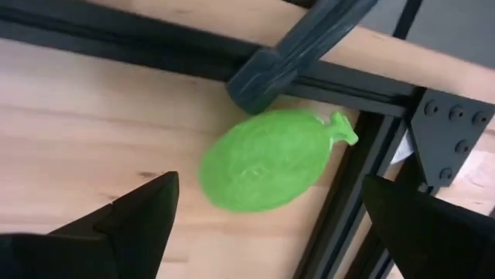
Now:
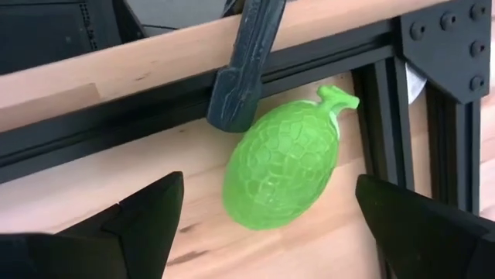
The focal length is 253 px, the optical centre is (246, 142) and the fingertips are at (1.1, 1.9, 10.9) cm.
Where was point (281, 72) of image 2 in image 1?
[311, 80]
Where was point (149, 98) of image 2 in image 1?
[183, 36]
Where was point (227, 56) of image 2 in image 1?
[274, 39]
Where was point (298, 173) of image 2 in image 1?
[283, 175]
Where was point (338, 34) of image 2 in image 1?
[374, 75]
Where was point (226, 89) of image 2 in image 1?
[258, 69]
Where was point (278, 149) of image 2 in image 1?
[278, 146]
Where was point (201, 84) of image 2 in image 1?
[237, 50]
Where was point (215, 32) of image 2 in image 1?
[276, 11]
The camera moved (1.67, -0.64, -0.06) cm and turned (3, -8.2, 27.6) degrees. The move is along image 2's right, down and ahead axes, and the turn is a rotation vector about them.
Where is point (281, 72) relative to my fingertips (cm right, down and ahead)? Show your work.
Match in image 1: (311, 80)
Lens distortion: small
Corrected for the turn = (311, 80) rotated by (-3, 8.2, -27.6) degrees = (314, 59)
Shift in x = 314 - 281 = 33 px
Pixels from centre = 314 - 246 = 68 px
Depth = (focal length * move right - pixels from centre * move ahead) / shift = (253 * 1.67 - 68 * (-0.06)) / 33 = (422.51 - (-4.08)) / 33 = 426.59 / 33 = 12.9 cm
Right of the camera = (x - centre x) * depth / focal length = (281 - 246) * 12.9 / 253 = 1.8 cm
Down from the camera = (y - centre y) * depth / focal length = (72 - 142) * 12.9 / 253 = -3.6 cm
From the fingertips = (right, down, depth) - fingertips = (1.8, -3.6, 12.9) - (1.1, 1.9, 10.9) = (0.7, -5.5, 2.0) cm
Between the fingers? no
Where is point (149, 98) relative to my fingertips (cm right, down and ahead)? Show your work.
Match in image 1: (183, 36)
Lens distortion: small
Corrected for the turn = (183, 36) rotated by (-3, 8.2, -27.6) degrees = (183, 85)
Shift in x = 183 - 149 = 34 px
Pixels from centre = 183 - 246 = -63 px
Depth = (focal length * move right - pixels from centre * move ahead) / shift = (253 * 1.67 - (-63) * (-0.06)) / 34 = (422.51 - 3.78) / 34 = 418.73 / 34 = 12.3 cm
Right of the camera = (x - centre x) * depth / focal length = (149 - 246) * 12.3 / 253 = -4.7 cm
Down from the camera = (y - centre y) * depth / focal length = (98 - 142) * 12.3 / 253 = -2.1 cm
From the fingertips = (right, down, depth) - fingertips = (-4.7, -2.1, 12.3) - (1.1, 1.9, 10.9) = (-5.8, -4.0, 1.4) cm
Between the fingers? no
